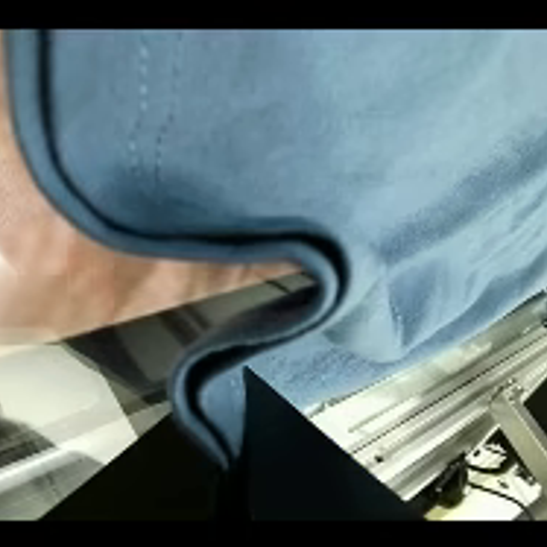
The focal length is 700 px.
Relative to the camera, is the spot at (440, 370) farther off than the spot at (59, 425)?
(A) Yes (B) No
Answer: (A) Yes
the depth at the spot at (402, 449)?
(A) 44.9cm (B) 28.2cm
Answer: (A) 44.9cm
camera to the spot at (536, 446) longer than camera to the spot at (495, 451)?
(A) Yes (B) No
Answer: (B) No
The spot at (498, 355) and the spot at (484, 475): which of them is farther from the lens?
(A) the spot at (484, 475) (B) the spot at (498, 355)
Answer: (A) the spot at (484, 475)
